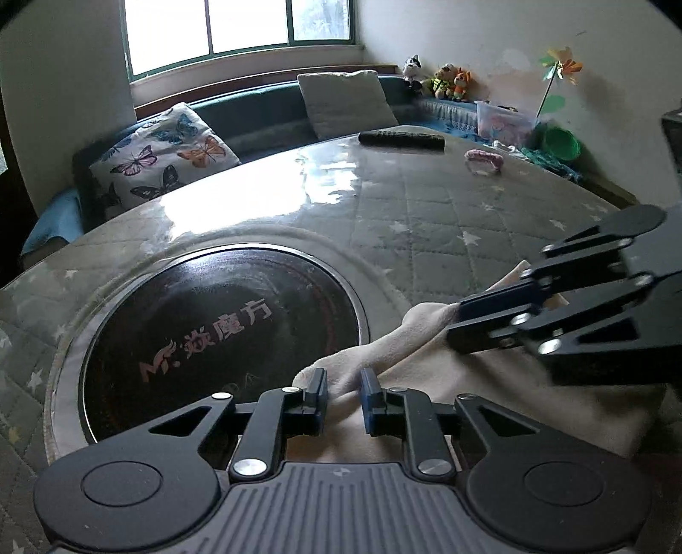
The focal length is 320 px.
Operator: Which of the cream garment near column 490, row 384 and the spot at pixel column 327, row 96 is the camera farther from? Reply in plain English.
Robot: That would be the spot at pixel column 327, row 96.
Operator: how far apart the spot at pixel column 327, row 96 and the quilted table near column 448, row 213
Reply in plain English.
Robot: roughly 177cm
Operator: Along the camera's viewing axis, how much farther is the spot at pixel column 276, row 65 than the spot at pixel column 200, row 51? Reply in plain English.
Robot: Looks like 30cm.
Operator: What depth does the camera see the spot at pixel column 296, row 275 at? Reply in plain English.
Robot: Roughly 27cm from the viewpoint.
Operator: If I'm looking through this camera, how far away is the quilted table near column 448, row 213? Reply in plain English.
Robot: That's 34cm.
